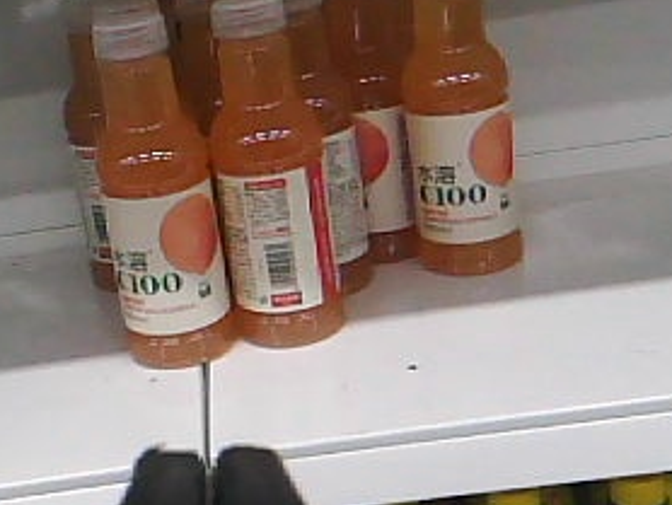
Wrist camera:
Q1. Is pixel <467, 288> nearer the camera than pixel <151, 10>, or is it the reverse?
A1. pixel <151, 10>

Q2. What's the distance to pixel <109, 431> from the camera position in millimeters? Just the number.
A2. 616

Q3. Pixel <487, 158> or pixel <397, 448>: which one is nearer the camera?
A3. pixel <397, 448>

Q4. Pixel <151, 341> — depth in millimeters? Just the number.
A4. 671

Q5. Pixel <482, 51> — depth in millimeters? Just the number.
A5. 717

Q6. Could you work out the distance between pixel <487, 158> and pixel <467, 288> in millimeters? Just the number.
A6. 79

